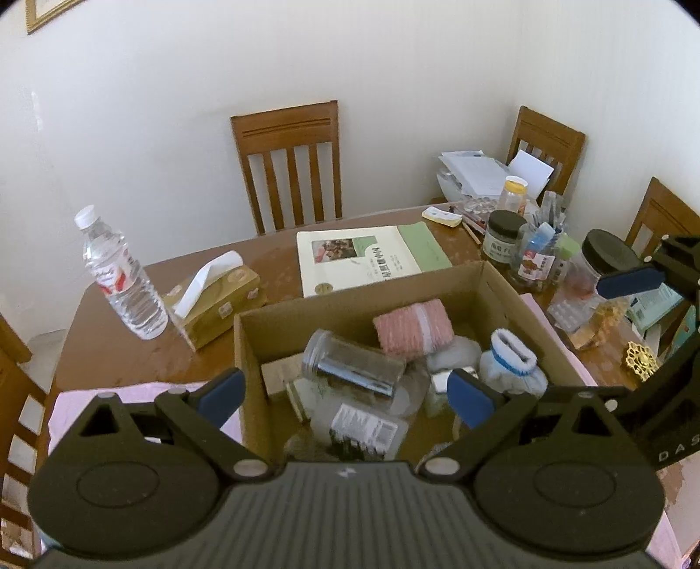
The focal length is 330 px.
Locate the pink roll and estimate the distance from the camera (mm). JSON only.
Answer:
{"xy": [414, 326], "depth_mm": 331}

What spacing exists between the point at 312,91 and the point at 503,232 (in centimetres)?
89.5

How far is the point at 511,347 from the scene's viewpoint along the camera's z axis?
290mm

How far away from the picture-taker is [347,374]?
0.947 feet

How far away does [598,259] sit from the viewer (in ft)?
0.985

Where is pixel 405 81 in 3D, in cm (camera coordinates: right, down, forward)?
(22.9, -81.4, 103.4)

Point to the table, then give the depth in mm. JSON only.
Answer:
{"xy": [109, 350], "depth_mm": 412}

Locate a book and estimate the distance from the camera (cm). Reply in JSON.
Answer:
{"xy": [363, 260], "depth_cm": 50.3}

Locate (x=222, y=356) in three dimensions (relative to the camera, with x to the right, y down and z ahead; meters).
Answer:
(-0.163, 0.083, 0.407)

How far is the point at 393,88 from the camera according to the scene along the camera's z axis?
1.045m

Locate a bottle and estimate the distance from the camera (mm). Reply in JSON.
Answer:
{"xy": [120, 280], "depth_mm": 350}

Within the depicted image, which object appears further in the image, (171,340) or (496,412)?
(171,340)

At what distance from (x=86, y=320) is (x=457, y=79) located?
1437mm

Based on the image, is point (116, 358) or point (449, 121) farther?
point (449, 121)

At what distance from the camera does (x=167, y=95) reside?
850 mm

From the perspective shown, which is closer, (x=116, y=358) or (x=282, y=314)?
(x=282, y=314)

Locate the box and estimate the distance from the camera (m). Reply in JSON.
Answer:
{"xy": [244, 350], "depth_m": 0.297}

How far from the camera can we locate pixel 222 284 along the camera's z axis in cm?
42.5

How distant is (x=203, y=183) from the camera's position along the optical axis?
3.629ft

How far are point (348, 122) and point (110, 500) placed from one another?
1.267 m

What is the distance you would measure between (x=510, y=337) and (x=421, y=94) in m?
1.146

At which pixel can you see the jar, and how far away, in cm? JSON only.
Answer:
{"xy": [351, 365], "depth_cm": 28.9}

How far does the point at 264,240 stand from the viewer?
0.597 metres
